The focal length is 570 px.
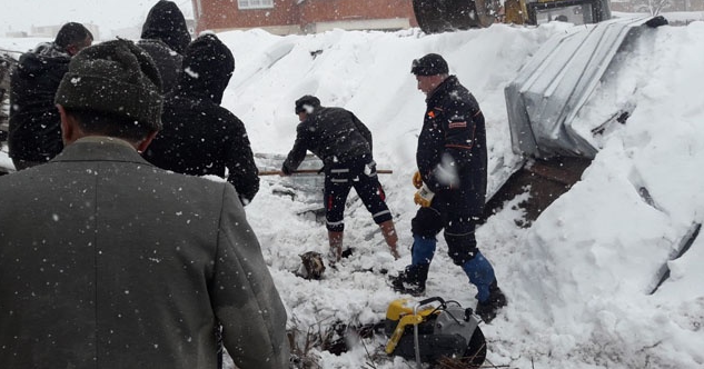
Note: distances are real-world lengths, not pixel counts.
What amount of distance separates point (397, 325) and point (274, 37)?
11684 mm

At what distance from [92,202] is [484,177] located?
11.3ft

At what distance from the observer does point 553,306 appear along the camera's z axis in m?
4.01

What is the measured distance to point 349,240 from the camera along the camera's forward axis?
5.92m

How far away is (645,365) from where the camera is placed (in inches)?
127

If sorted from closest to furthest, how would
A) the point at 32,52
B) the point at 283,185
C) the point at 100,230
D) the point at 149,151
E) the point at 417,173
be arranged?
the point at 100,230 → the point at 149,151 → the point at 32,52 → the point at 417,173 → the point at 283,185

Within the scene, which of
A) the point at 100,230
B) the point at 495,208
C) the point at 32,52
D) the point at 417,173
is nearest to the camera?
the point at 100,230

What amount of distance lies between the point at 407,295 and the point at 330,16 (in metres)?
19.9

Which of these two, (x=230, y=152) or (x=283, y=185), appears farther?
(x=283, y=185)

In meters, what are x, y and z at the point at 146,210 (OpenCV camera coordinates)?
(-0.48, 0.06, 1.34)

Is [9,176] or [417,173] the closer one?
[9,176]

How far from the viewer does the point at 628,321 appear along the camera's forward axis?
339 cm

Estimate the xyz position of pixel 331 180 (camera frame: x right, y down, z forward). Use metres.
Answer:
(-0.19, -0.04, 5.39)

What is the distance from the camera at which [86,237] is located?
128 centimetres

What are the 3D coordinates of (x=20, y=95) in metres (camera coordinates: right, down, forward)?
(-2.37, -0.64, 4.05)

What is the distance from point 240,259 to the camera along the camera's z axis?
4.71 ft

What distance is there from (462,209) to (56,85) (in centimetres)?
307

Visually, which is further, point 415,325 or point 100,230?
point 415,325

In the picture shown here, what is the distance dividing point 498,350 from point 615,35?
3.62 metres

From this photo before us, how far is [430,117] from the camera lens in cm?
441

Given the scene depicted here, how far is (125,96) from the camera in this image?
55.4 inches

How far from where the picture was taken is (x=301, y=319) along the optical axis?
4089 millimetres

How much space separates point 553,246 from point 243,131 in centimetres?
250
